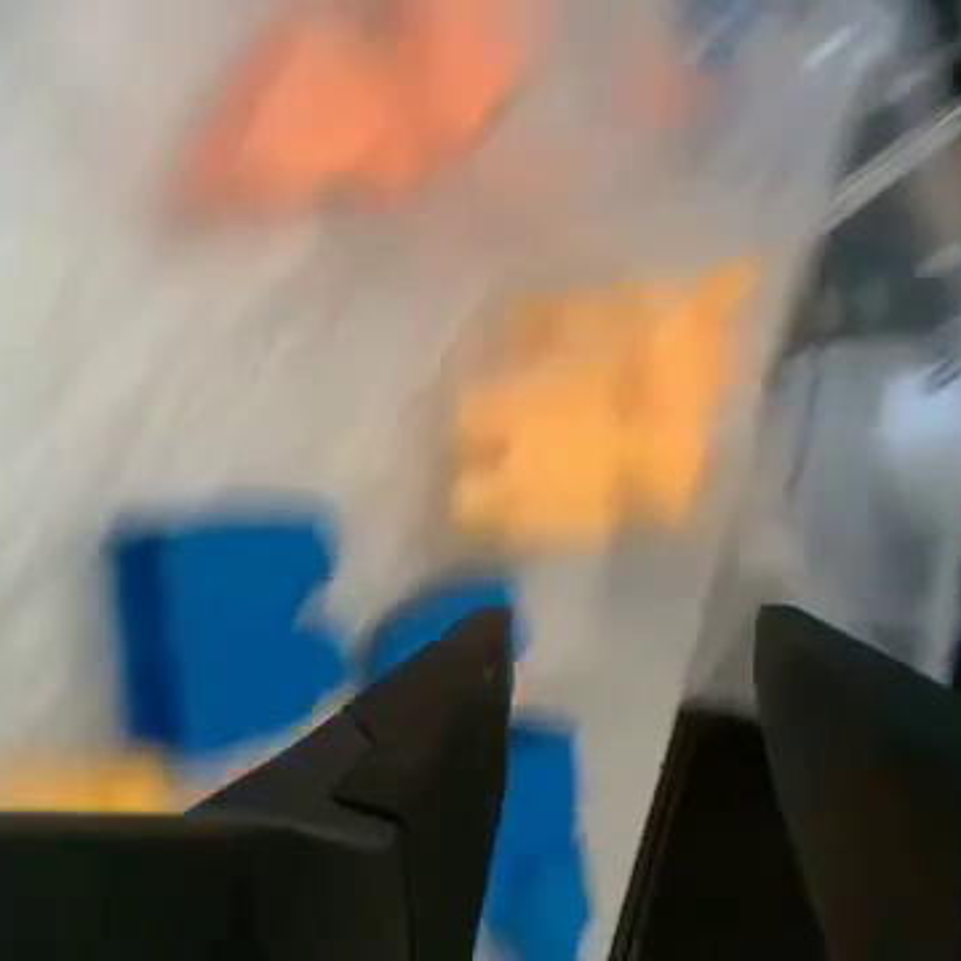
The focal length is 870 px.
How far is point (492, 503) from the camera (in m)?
0.311
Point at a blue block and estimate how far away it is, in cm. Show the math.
Pixel: (233, 666)
Endpoints: (214, 519), (242, 739)
Size in the image = √((242 − 214)² + (739 − 519)²) = 222 px
Real size ≈ 5.8 cm
Distance from the camera = focal length × real size ÷ size in the image = 870 × 5.8 ÷ 222 = 22.7 cm
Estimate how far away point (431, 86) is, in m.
0.300
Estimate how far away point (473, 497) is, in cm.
31.3
